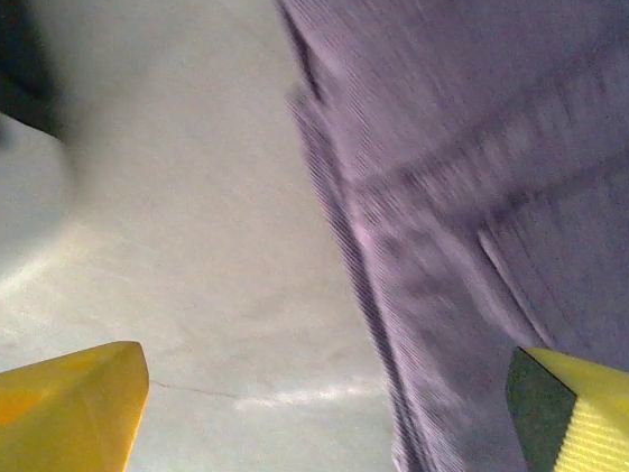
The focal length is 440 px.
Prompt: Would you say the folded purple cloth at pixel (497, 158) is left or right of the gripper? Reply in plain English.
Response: That's right.

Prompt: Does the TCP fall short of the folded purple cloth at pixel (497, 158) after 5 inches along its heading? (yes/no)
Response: no

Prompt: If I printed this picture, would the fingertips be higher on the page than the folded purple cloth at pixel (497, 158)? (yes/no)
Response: No.

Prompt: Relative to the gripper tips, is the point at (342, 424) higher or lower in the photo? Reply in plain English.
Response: In the photo, the point at (342, 424) appears lower than the gripper tips.

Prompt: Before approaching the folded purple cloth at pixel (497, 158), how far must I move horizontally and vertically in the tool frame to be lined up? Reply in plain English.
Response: It's 2.2 inches right and 0.9 inches up.

